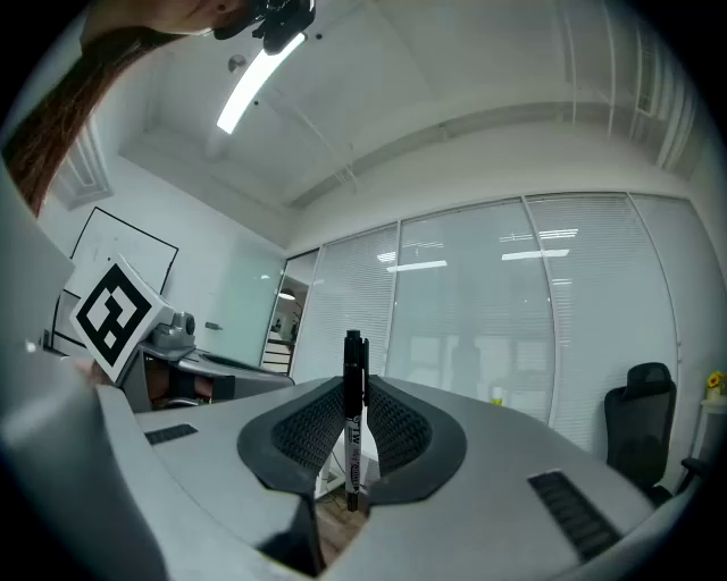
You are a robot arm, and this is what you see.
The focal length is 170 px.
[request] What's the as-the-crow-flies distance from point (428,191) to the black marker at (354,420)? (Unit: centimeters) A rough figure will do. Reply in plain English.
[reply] The segment joining point (428,191) and the black marker at (354,420) has a length of 180 centimeters.
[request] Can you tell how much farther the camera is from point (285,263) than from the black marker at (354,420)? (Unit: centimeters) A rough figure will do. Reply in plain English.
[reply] Point (285,263) is farther from the camera than the black marker at (354,420) by 250 centimeters.
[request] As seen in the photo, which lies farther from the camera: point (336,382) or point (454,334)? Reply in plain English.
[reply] Depth comparison of point (336,382) and point (454,334): the farther is point (454,334).
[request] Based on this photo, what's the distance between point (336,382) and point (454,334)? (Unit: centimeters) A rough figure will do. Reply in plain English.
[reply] In the real scene, point (336,382) and point (454,334) are separated by 110 centimeters, point to point.
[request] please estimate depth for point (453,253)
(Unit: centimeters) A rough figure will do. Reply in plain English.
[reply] The scene depth at point (453,253) is 116 centimeters.
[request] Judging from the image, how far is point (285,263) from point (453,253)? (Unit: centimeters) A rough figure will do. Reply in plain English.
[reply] The distance from point (285,263) to point (453,253) is 239 centimeters.
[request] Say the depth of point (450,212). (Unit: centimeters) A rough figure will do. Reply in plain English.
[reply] From the lens, point (450,212) is about 127 centimeters away.
